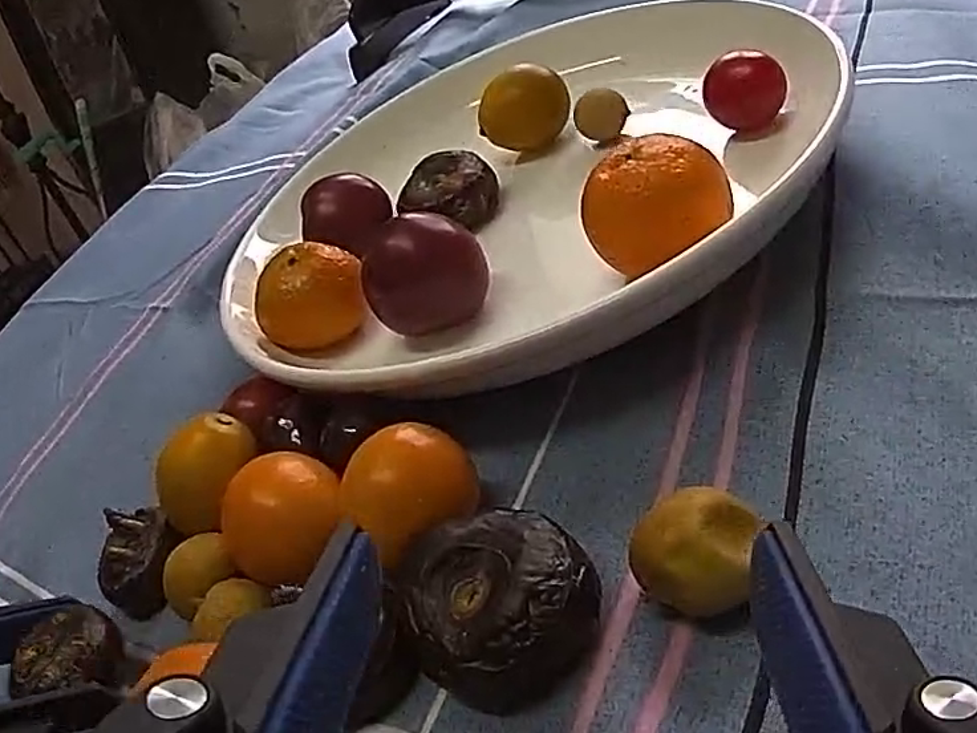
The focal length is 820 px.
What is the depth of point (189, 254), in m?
0.45
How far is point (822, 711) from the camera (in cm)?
8.5
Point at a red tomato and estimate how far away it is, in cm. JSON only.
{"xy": [744, 85], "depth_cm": 28.6}
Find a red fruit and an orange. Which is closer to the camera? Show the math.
Red fruit: pixel (426, 271), depth ≈ 25.5 cm
Orange: pixel (655, 199), depth ≈ 23.0 cm
Compare the depths: 23.0 < 25.5
Closer: orange
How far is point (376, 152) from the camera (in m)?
0.40
